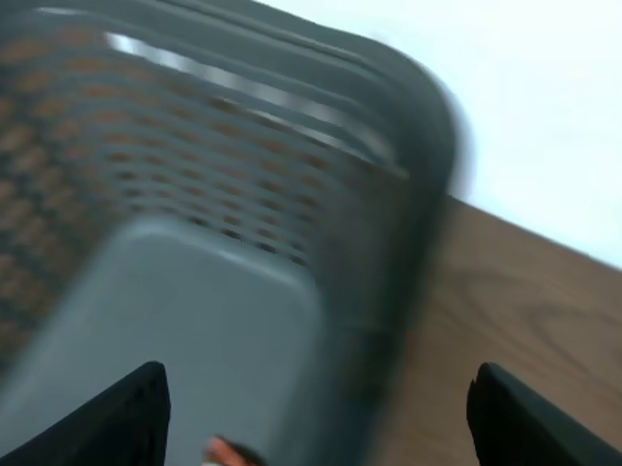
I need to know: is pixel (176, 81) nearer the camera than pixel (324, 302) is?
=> Yes.
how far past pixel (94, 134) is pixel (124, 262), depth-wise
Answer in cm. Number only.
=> 6.7
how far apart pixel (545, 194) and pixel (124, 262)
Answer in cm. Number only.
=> 42.4
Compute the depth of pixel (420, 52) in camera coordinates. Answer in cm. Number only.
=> 41.2
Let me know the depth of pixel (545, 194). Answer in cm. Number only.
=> 46.7
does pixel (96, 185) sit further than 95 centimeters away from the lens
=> No.
